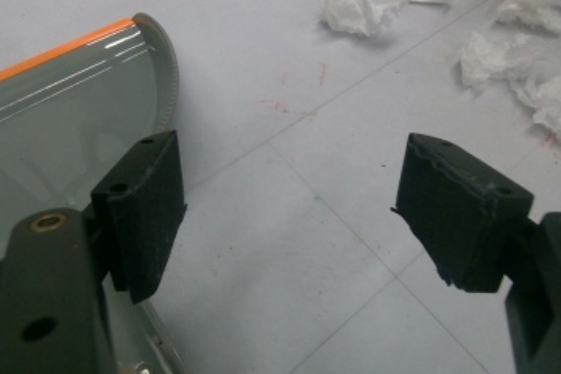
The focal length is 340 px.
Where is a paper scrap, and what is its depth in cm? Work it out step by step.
Location: (359, 17)
Edge pixels: (321, 17), (391, 17)
Apparent span = 391 - 321 = 70 px
True span: about 4.4 cm
Distance = focal length * true span / apparent span = 340 * 4.4 / 70 = 21.4 cm
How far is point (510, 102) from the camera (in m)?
0.19
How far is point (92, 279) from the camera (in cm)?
6.0
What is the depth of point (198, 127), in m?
0.19
